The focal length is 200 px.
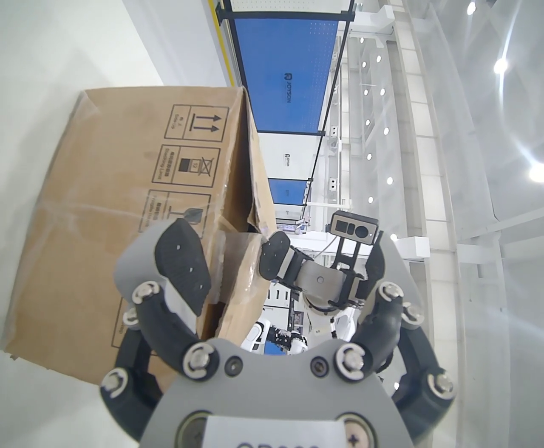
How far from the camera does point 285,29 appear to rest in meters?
1.76

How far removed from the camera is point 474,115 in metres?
4.50

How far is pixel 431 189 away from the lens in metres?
5.37

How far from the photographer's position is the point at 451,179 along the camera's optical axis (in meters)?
5.23

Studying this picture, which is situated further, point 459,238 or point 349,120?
point 349,120

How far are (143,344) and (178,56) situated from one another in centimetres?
167.9

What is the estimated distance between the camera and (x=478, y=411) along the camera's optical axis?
148.55 inches

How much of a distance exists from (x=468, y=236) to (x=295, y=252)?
657.8 centimetres

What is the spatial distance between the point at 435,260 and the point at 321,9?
6282 millimetres

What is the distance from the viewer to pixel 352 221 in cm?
29.3

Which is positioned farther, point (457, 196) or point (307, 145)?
point (457, 196)

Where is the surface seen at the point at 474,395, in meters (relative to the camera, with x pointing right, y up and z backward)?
(4.467, -3.893, -3.962)

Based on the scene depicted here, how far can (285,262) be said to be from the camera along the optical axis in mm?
251

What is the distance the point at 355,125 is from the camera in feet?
23.76

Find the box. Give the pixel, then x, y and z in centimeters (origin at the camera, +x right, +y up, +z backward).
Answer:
[127,178], at (-12.8, 3.9, -16.8)

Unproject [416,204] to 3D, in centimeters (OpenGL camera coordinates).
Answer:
(419.5, 59.8, -600.1)

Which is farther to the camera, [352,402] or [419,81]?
[419,81]

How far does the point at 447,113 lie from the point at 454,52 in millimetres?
1630
